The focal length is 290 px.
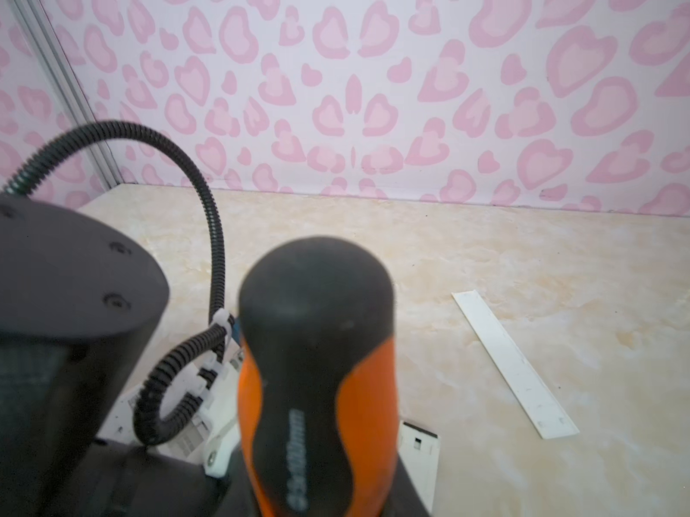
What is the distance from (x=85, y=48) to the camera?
52.2 cm

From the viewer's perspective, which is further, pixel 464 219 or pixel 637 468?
pixel 464 219

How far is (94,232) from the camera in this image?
0.084 meters

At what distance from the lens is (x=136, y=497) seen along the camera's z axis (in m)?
0.096

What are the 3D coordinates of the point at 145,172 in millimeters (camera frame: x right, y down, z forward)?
(-482, -195, 654)

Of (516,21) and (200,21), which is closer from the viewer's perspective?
(516,21)

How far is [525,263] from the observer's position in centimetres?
39.6

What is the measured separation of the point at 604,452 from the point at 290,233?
1.311ft

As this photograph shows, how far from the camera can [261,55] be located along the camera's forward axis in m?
0.481

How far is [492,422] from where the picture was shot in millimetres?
245

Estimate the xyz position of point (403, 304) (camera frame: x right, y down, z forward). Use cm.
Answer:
(6.6, 5.0, 34.3)

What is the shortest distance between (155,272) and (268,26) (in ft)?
1.688

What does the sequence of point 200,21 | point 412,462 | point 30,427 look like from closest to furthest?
point 30,427 → point 412,462 → point 200,21

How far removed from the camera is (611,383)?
273mm

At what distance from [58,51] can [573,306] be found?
0.943 m

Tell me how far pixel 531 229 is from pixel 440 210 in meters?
0.129

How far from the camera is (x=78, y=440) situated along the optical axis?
7.0 centimetres
